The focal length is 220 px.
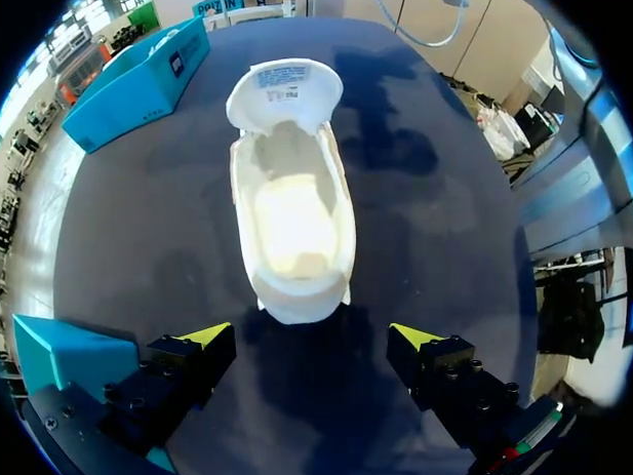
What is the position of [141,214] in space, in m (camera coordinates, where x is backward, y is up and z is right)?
(-0.240, 0.036, -0.256)

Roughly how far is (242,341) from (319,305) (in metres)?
0.142

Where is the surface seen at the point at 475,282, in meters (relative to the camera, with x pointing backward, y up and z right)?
(-0.232, -0.059, 0.216)

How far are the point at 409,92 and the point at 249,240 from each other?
0.436m

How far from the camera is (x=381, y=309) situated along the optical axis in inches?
8.64

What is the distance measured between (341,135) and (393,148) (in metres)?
0.079

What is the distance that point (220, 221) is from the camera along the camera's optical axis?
0.795 feet

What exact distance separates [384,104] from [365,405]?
454 mm

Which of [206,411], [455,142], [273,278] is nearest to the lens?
[273,278]

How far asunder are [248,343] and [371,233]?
18.4cm

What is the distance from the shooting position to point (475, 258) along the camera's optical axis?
9.55 inches

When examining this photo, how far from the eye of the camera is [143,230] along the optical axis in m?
0.234

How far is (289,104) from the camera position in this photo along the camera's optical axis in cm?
13.9

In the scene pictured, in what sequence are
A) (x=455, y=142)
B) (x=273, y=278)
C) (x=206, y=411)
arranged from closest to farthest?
(x=273, y=278) < (x=206, y=411) < (x=455, y=142)

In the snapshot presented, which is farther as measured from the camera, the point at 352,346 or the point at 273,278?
the point at 352,346

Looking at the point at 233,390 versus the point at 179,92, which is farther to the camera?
the point at 179,92

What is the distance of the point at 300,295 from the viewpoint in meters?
0.104

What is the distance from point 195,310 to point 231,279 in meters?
0.058

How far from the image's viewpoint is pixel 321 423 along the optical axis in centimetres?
17.6

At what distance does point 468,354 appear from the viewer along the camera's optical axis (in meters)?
0.061

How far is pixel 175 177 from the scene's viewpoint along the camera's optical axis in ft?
0.854

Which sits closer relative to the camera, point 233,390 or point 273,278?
point 273,278

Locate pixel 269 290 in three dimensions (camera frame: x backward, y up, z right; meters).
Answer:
(-0.111, -0.028, -0.025)
